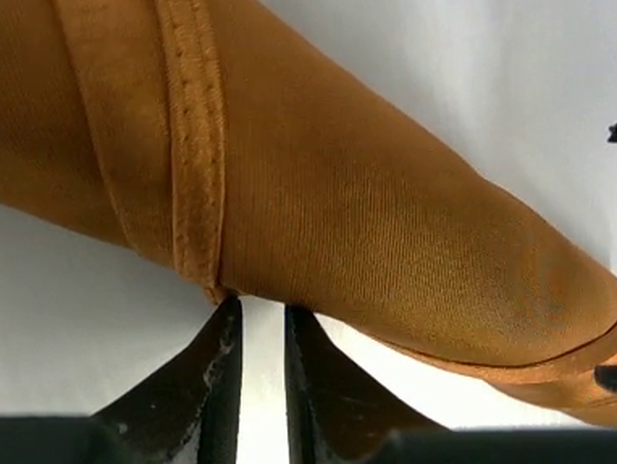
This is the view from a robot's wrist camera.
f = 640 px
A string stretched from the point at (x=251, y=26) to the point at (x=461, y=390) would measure 14.2 centimetres.
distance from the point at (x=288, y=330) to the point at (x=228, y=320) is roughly 1.2 centimetres
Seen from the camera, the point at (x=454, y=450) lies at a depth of 3.4 centimetres.
